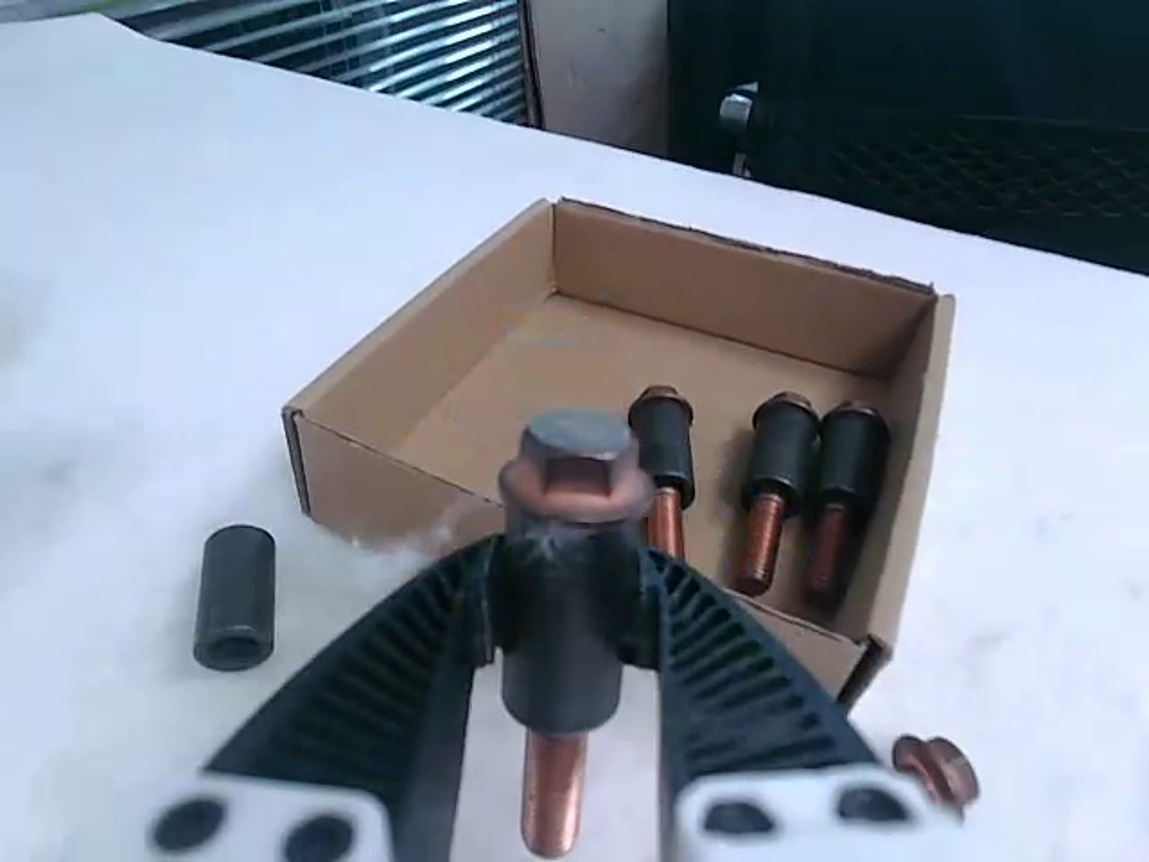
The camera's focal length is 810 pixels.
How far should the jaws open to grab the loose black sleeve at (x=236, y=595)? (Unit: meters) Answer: The loose black sleeve at (x=236, y=595): about 0.019m.
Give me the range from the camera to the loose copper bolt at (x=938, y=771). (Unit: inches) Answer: Roughly 6.8in from the viewpoint.
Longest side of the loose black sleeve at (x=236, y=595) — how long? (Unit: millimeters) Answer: It measures roughly 39mm.
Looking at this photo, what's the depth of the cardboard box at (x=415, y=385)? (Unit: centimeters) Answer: Its depth is about 25.6cm.
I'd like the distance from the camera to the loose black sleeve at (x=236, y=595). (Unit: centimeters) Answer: Roughly 20.1cm from the viewpoint.
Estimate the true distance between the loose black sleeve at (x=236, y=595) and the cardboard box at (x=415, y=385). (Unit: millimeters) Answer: Around 85mm.
